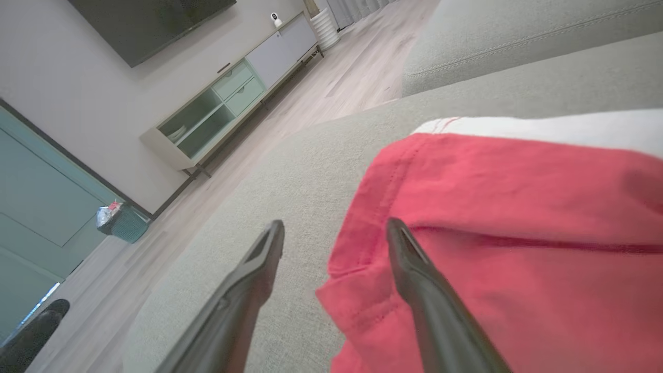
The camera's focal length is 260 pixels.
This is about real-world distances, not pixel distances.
Let me check the distance from point (430, 346) to point (96, 302). A rough figure will do. -> 216 centimeters
Let me check the distance from point (328, 176) to point (83, 97). A rough figure will do. -> 227 centimeters
Let me check the distance from point (392, 49) to point (83, 314). A rough figure will do. -> 268 centimeters
How far away from the viewer does point (83, 314) sit? A rough figure will do. -> 152 centimeters
